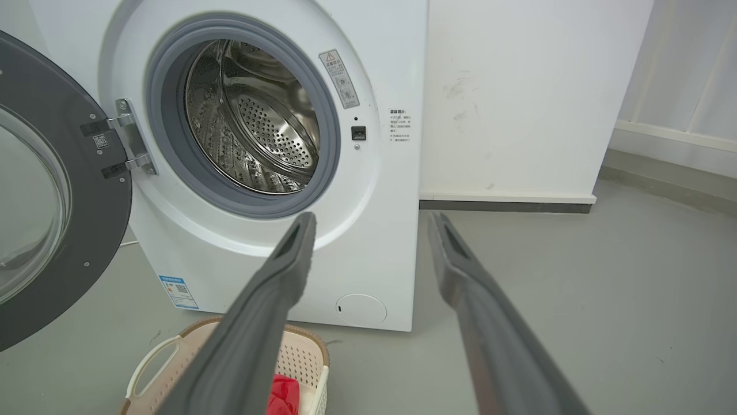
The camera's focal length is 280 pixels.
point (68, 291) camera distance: 44.8 cm
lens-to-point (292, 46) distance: 40.4 cm
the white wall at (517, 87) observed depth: 90.1 cm
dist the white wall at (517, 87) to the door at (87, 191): 110.5 cm
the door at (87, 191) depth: 44.6 cm
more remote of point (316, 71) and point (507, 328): Point (316, 71)
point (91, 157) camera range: 44.6 cm
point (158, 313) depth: 77.0 cm
